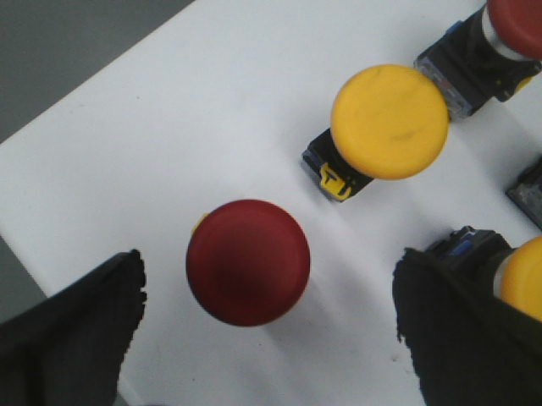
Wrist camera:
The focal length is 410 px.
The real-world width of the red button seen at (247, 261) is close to 0.038 m.
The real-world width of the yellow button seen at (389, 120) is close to 0.039 m.
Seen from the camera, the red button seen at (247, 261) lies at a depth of 0.127 m.
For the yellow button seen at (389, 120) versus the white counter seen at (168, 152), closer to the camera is the yellow button.
